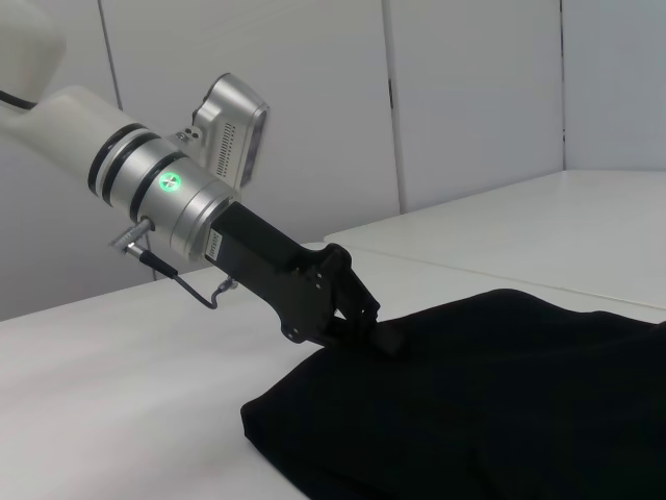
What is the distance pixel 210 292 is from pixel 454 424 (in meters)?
0.416

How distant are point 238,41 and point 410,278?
1.423 feet

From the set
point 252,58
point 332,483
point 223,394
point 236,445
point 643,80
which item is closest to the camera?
point 332,483

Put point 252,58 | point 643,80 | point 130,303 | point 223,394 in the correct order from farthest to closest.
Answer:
point 643,80 → point 252,58 → point 130,303 → point 223,394

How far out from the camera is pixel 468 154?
1.111m

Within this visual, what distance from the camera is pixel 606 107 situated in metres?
1.137

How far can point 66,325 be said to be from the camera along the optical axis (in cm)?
67.6

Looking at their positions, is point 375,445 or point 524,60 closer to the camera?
point 375,445

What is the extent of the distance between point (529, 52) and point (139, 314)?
831 millimetres

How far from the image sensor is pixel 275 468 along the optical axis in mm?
358

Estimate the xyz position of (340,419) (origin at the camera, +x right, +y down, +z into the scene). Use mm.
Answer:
(1, 106, 399)

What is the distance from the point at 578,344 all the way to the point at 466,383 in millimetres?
97

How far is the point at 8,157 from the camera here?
0.787m

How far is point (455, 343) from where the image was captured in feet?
1.584

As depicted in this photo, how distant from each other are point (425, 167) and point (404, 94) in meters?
0.128

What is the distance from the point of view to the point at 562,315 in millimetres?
504

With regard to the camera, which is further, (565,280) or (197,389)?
(565,280)

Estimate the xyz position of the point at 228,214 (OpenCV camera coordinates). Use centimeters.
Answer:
(-7.3, -2.5, 41.5)

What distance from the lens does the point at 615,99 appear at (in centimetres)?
111.8

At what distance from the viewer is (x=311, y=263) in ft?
1.340

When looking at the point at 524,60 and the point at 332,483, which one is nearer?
the point at 332,483

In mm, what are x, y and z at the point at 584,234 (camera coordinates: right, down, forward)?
(298, -21, 772)

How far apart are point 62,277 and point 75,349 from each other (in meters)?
0.281
